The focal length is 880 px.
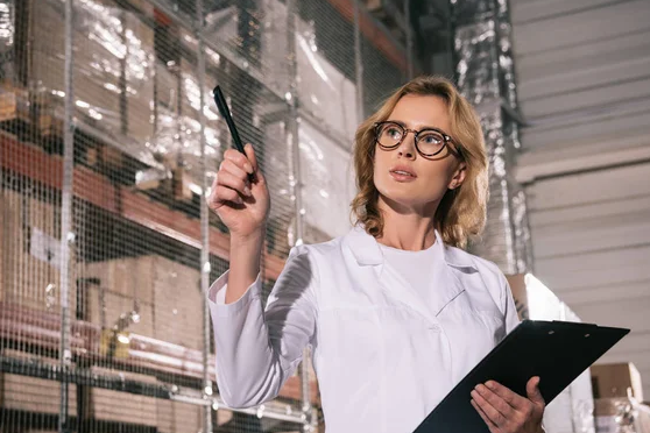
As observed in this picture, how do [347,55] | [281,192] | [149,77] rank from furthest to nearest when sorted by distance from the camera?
[347,55] > [281,192] > [149,77]

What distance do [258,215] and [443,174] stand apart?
0.60 meters

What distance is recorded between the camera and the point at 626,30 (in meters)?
7.34

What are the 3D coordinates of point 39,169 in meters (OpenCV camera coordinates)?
(-1.17, -0.19, 3.61)

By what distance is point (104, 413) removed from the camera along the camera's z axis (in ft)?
12.8

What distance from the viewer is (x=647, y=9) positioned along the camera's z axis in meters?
7.28

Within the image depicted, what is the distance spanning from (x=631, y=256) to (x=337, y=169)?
2665 millimetres

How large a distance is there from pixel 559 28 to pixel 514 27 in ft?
1.29

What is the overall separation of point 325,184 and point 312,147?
26 cm

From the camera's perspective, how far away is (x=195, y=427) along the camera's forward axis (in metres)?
4.50

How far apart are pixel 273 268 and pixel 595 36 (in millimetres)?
3949

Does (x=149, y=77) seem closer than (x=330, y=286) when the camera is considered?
No

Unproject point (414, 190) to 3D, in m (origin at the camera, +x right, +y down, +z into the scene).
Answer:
(0.18, -0.05, 1.81)

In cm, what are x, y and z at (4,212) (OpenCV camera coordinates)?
(-124, -2, 341)

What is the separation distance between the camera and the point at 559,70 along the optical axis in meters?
7.55

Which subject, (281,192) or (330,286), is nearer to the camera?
(330,286)

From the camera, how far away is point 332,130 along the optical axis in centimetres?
587

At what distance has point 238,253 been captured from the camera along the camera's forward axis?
1.43 meters

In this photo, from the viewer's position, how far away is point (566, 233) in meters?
7.27

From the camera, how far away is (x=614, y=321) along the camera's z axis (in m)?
6.94

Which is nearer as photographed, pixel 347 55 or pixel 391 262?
pixel 391 262

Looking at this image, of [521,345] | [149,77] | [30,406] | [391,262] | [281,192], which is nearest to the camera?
[521,345]

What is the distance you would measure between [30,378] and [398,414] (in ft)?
8.30
